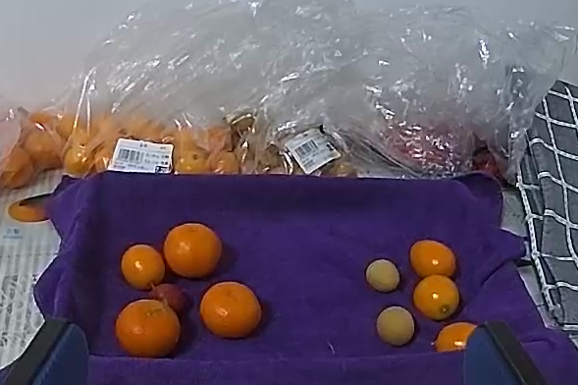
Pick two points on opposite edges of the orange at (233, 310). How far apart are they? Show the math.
Actual span: about 4.1 cm
Opposite edges: (199, 310), (260, 310)
Span in the image = 260 - 199 = 61 px
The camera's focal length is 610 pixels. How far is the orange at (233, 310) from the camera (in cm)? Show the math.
Distance = focal length * actual span / span in the image = 610 * 4.1 / 61 = 41.0 cm
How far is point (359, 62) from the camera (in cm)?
59.6
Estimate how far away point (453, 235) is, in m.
0.512
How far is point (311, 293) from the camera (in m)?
0.448
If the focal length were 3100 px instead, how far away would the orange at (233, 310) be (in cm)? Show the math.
Distance = focal length * actual span / span in the image = 3100 * 4.1 / 61 = 208.4 cm
